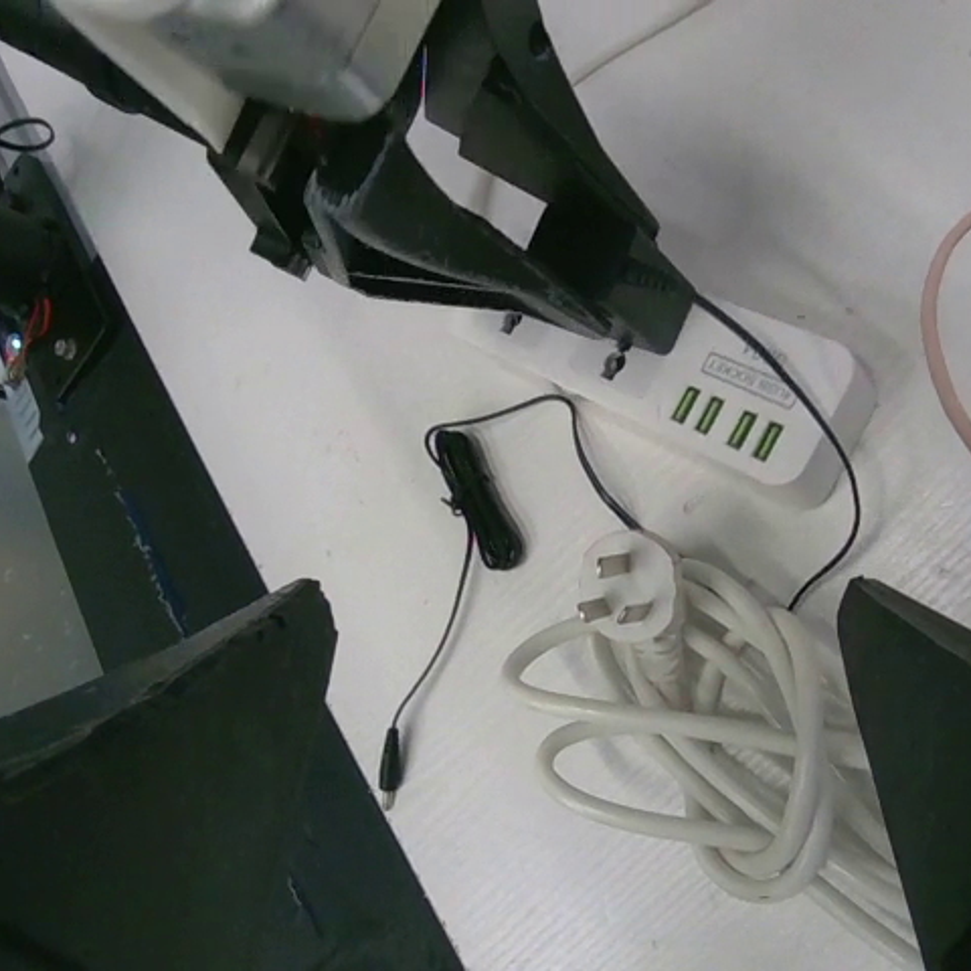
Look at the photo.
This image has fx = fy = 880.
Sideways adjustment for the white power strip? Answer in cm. Right: 3.7 cm.
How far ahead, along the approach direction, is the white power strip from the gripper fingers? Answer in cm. About 12.3 cm.
